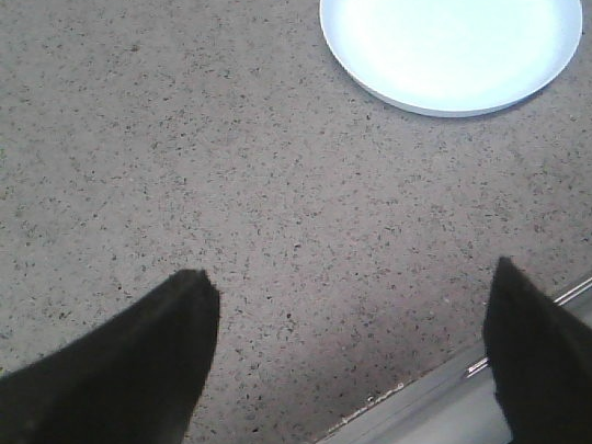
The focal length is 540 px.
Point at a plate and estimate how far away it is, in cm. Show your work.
Position in the image: (446, 31)
Endpoints: (323, 32), (580, 32)
Apparent span = 580 - 323 = 257 px
Real span ≈ 17.6 cm
Distance = focal length · real span / apparent span = 540 · 17.6 / 257 = 37.0 cm
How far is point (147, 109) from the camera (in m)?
0.370
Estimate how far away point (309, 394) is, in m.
0.281
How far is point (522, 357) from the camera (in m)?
0.100
